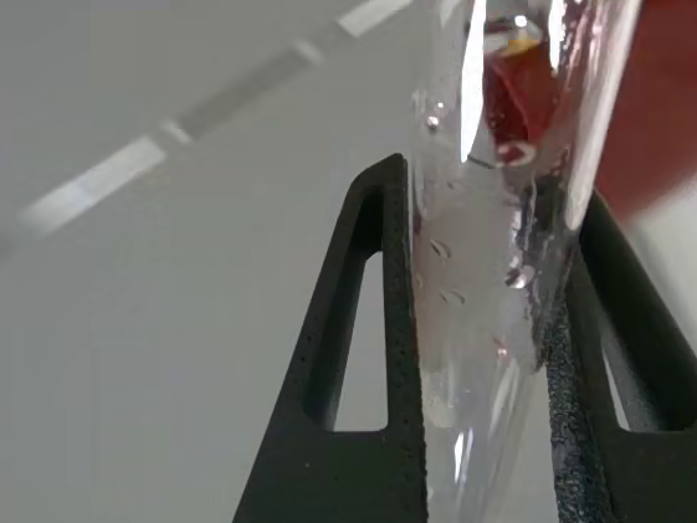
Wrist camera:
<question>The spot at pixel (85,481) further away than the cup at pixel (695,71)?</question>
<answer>Yes.</answer>
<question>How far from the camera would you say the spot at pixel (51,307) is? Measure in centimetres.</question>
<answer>About 44.9 cm.</answer>
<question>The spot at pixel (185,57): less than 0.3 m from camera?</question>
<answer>No.</answer>
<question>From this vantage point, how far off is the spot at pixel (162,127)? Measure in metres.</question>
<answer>About 0.428 m.</answer>
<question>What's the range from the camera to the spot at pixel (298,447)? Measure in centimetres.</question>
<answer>About 8.2 cm.</answer>
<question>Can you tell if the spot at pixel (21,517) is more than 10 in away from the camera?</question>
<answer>Yes.</answer>
